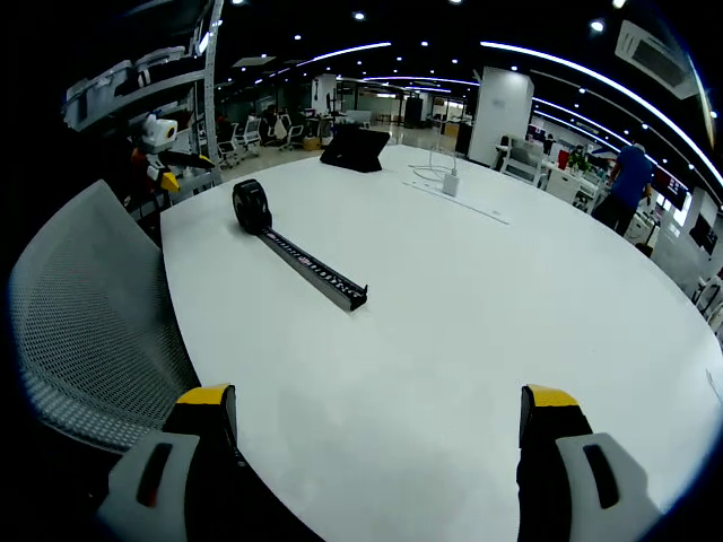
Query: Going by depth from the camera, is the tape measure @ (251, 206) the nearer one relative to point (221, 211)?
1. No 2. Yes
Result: 2.
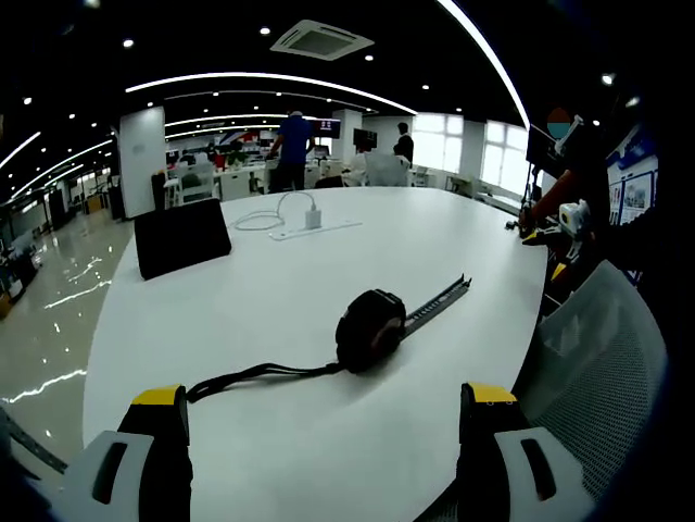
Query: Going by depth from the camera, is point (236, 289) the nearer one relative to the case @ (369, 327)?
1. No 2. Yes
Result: 1.
